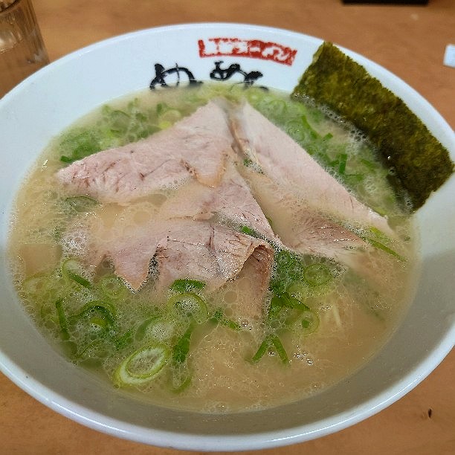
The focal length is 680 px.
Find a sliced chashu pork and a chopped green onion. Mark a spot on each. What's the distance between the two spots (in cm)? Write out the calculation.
Sliced chashu pork: pixel (178, 251), depth ≈ 28.8 cm
Chopped green onion: pixel (142, 365), depth ≈ 26.3 cm
Gap across the image ≈ 4.4 cm
Depth gap = 28.8 − 26.3 = 2.5 cm
Straight-line distance = √(gap across the image² + depth gap²) = √(4.4² + 2.5²) = 5.1 cm
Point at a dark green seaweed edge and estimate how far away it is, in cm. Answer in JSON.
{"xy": [378, 122], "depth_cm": 33.1}
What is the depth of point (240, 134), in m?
0.33
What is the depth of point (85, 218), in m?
0.30
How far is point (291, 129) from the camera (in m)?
0.35
